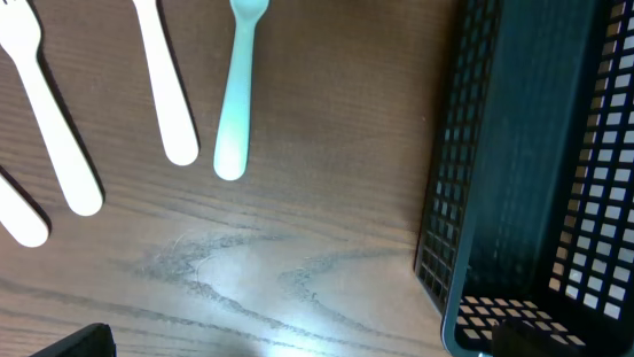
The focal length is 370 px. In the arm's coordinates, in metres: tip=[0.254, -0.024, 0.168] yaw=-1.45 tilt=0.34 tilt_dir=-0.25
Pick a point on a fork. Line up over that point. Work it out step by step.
Fork: pixel (20, 36)
Going straight down, the gripper lands at: (282, 219)
Error right in the image ≈ -0.165 m
Error up in the image ≈ 0.120 m
Image right, in the arm's axes = (cos(yaw), sin(yaw)) = (cos(-1.45), sin(-1.45)) = (0.121, -0.993)
Image up, in the arm's axes = (-sin(yaw), cos(yaw)) = (0.993, 0.121)
Move = error right × image right + error up × image up = -0.165 × (0.121, -0.993) + 0.120 × (0.993, 0.121) = (0.099, 0.178) m
Goal = tip + move = (0.254, -0.024) + (0.099, 0.178) = (0.353, 0.154) m
Distance to move = √(0.099² + 0.178²) = 0.204 m
Already lined up (within 0.02 m)? 0.204 ≥ 0.02, so no
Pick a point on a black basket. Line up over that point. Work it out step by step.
Black basket: pixel (553, 210)
Going straight down, the gripper lands at: (282, 219)
Error right in the image ≈ 0.210 m
Error up in the image ≈ 0.007 m
Image right, in the arm's axes = (cos(yaw), sin(yaw)) = (cos(-1.45), sin(-1.45)) = (0.121, -0.993)
Image up, in the arm's axes = (-sin(yaw), cos(yaw)) = (0.993, 0.121)
Move = error right × image right + error up × image up = 0.210 × (0.121, -0.993) + 0.007 × (0.993, 0.121) = (0.032, -0.208) m
Goal = tip + move = (0.254, -0.024) + (0.032, -0.208) = (0.286, -0.232) m
Distance to move = √(0.032² + (-0.208)²) = 0.210 m
Already lined up (within 0.02 m)? 0.210 ≥ 0.02, so no
